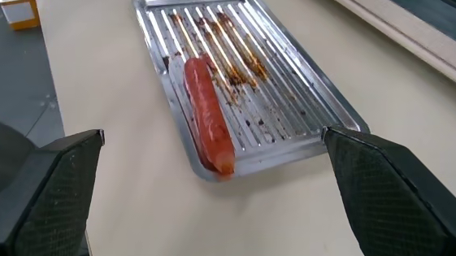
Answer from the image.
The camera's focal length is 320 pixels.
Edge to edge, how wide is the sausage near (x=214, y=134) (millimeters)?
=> About 19 mm across.
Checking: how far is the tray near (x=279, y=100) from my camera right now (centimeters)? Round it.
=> The tray near (x=279, y=100) sits about 26 cm away.
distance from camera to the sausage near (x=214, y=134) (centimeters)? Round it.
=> About 21 cm.
